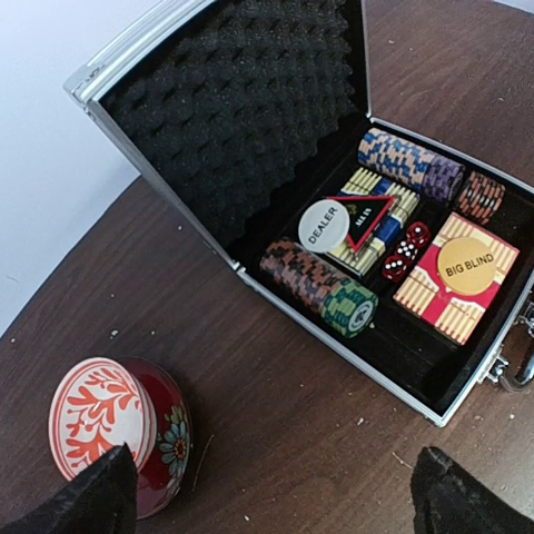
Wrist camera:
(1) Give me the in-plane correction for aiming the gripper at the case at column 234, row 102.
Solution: left 2.6 centimeters; up 9.7 centimeters
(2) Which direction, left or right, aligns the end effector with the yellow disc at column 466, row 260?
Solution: right
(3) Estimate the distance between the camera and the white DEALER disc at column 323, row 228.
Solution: 30.7 centimeters
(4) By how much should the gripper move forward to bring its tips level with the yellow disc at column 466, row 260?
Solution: 17.8 centimeters
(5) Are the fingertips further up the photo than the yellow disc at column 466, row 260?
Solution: no
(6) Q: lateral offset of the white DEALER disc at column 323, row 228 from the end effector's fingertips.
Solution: right 4.0 centimeters
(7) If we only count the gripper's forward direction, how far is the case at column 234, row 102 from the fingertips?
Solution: 18.4 centimeters
